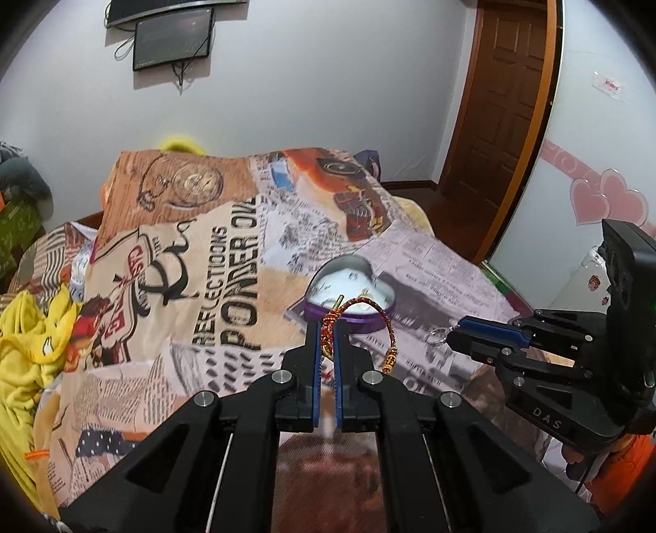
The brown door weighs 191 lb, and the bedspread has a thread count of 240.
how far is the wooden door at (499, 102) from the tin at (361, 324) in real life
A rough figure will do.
About 203 centimeters apart.
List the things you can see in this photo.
There is a newspaper-print bedspread, an open purple container, a red and gold loop in a gripper, a yellow cloth, a second black gripper, a brown door and pink heart wall decorations.
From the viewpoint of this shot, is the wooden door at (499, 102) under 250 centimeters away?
Yes.
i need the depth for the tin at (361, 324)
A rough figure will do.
26 centimeters, roughly.
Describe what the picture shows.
A black gripper holds a red and gold ring-shaped band above an open purple container on a bed with a newspaper-print cover, while another gripper is held at the right.
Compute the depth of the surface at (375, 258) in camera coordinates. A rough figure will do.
Approximately 37 centimeters.
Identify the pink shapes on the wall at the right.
They are heart-shaped wall decorations.
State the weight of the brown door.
191 lb
